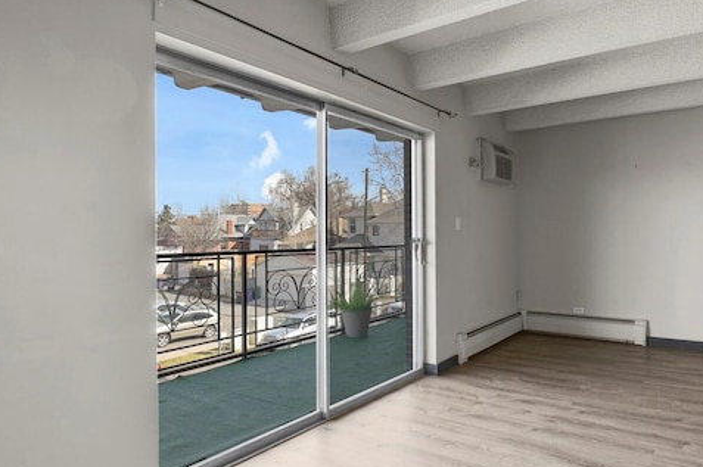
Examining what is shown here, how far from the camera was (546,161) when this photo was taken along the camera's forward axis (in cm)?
573

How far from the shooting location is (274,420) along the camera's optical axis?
318 centimetres

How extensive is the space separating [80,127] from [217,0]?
96cm

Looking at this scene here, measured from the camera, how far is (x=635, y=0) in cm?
285

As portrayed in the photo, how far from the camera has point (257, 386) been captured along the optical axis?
366 cm

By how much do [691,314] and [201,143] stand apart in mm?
4876

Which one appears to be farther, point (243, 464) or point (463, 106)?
point (463, 106)

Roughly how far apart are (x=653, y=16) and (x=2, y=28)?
3.15 m

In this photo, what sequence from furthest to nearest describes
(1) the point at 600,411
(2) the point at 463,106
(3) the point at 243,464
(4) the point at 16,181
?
(2) the point at 463,106, (1) the point at 600,411, (3) the point at 243,464, (4) the point at 16,181

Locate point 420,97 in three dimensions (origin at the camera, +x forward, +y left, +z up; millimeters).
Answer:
(4060, -569, 1102)

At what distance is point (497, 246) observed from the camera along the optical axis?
17.7ft

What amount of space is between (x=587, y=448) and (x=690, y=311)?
3.06 meters

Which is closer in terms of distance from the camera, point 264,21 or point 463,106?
point 264,21

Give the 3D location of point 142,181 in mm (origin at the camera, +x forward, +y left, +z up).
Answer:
(2184, 879, 218)

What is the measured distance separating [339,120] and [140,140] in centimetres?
157

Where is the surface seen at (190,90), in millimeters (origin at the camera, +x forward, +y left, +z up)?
(3086, 957, 858)

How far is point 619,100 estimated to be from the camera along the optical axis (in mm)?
4646

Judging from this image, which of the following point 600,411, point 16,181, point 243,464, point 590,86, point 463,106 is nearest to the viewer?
point 16,181

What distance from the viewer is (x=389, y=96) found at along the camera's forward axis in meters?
3.69

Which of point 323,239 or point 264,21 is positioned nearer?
point 264,21

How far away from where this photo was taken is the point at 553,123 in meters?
5.11

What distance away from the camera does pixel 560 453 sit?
8.78 feet

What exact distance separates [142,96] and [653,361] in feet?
15.4
